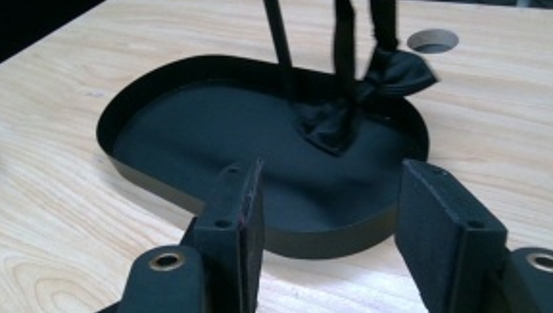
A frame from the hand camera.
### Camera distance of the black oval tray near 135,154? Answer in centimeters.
About 38.0 cm from the camera.

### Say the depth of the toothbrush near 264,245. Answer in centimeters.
This photo doesn't show any toothbrush.

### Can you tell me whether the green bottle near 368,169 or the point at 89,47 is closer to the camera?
I can't find the green bottle in this picture.

